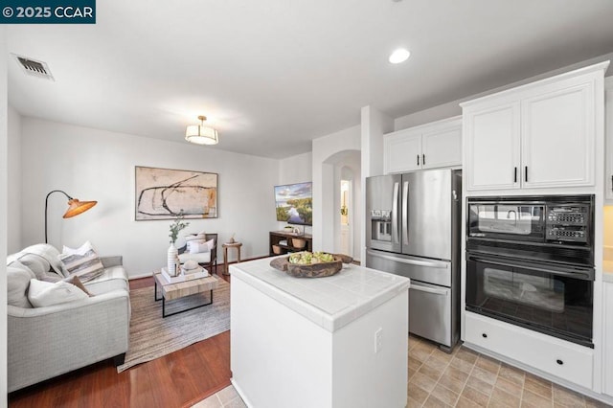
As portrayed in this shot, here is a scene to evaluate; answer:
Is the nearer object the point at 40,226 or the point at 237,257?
the point at 40,226

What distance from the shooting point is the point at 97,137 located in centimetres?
388

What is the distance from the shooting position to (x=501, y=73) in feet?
7.43

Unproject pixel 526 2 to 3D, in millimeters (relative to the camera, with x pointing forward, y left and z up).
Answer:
(1467, -1395, 1279)

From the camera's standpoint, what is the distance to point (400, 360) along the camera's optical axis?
1.43m

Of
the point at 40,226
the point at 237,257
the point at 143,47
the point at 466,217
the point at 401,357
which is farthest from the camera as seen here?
the point at 237,257

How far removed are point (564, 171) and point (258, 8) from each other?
8.14ft

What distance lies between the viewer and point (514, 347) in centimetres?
193

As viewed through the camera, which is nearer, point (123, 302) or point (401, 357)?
point (401, 357)

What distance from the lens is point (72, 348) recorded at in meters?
1.79

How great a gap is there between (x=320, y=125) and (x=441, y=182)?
2114 millimetres

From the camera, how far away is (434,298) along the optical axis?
2277 mm

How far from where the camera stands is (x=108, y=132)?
3.98 meters

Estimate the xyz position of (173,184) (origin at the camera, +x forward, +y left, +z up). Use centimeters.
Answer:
(457, 262, 39)

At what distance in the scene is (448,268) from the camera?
2199 mm

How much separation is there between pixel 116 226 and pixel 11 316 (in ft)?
9.14

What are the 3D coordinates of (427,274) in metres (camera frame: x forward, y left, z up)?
(2.31, -1.21, -0.70)

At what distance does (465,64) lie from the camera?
213 cm

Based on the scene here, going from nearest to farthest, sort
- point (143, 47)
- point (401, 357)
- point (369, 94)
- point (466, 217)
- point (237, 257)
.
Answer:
1. point (401, 357)
2. point (143, 47)
3. point (466, 217)
4. point (369, 94)
5. point (237, 257)

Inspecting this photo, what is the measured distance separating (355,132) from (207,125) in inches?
94.0

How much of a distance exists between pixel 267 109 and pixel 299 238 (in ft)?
9.09

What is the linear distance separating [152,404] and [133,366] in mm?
551

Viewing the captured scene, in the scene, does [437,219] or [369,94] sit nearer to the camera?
[437,219]
